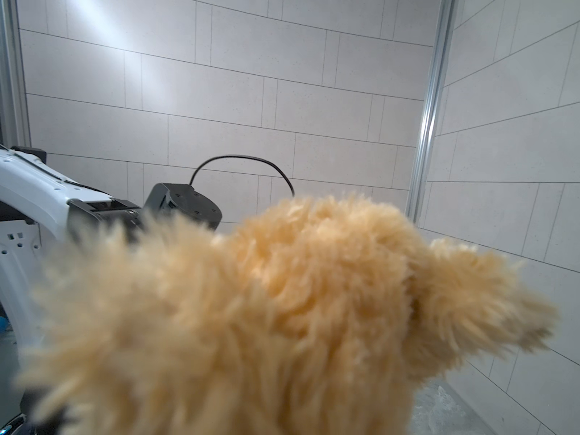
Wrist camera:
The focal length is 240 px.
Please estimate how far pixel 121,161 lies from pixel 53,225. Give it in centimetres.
41.4 centimetres.
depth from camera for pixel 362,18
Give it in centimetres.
69.3 centimetres.
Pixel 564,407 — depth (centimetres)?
36.8 centimetres.
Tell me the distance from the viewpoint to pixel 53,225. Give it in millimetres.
284 millimetres.
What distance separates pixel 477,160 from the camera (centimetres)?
57.3 centimetres.
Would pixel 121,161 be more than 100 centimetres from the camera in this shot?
Nope.
